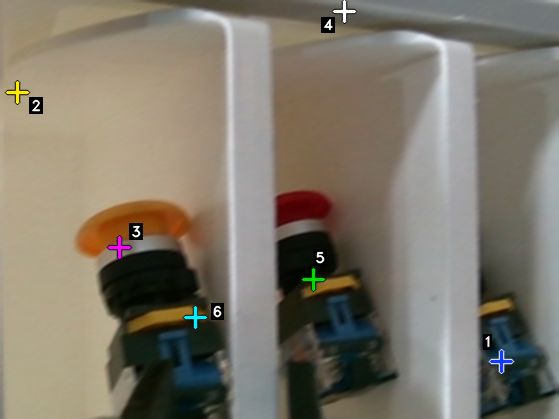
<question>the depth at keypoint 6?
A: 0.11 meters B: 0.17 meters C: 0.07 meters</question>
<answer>B: 0.17 meters</answer>
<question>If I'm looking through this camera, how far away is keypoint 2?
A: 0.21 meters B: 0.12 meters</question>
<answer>A: 0.21 meters</answer>
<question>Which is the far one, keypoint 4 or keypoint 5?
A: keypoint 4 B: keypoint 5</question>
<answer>B: keypoint 5</answer>
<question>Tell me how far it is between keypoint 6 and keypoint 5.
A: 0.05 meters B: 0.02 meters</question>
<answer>A: 0.05 meters</answer>
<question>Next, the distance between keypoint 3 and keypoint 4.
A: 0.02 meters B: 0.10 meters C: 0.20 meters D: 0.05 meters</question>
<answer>B: 0.10 meters</answer>
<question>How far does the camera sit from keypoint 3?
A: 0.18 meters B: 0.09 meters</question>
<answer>A: 0.18 meters</answer>
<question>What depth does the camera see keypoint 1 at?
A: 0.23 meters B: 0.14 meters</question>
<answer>A: 0.23 meters</answer>
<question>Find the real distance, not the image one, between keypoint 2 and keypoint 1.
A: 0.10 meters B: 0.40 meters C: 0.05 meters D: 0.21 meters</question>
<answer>D: 0.21 meters</answer>
